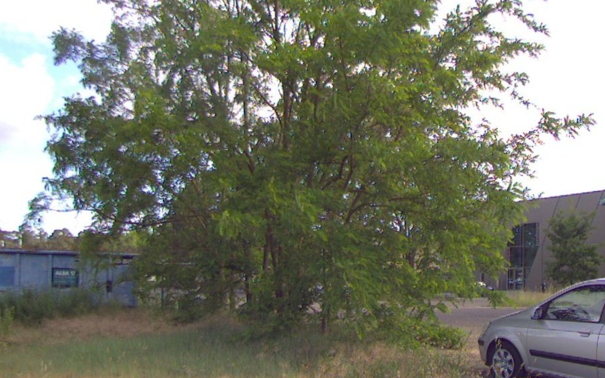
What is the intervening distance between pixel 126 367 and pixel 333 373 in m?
2.75

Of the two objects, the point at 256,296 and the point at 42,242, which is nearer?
the point at 256,296

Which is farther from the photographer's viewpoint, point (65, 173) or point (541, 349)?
point (65, 173)

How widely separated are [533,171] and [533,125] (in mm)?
2236

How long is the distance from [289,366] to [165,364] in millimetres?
1704

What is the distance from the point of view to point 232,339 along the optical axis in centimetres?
1025

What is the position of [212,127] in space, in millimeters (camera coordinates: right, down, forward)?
(-1435, -929, 10885)

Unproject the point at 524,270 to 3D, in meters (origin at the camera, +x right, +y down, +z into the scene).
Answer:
(24.90, 8.71, 71.81)

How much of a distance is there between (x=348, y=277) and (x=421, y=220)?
1.74 m

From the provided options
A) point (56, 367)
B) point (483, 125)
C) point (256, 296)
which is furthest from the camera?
point (483, 125)

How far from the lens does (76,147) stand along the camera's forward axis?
14.6 m

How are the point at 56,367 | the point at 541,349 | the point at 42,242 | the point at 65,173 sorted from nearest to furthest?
the point at 541,349 → the point at 56,367 → the point at 65,173 → the point at 42,242

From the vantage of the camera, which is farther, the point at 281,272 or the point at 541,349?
the point at 281,272

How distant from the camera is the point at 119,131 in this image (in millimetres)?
11033

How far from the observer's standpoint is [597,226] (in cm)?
6426

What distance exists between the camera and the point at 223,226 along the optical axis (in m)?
8.45

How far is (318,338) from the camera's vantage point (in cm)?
982

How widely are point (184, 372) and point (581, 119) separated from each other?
745cm

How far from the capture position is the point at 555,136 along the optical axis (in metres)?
10.6

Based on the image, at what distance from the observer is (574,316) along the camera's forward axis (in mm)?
7673

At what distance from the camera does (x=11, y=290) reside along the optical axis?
15251 mm

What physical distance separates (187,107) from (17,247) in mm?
6944

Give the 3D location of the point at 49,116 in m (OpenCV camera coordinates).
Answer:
(-5.07, -1.37, 13.79)
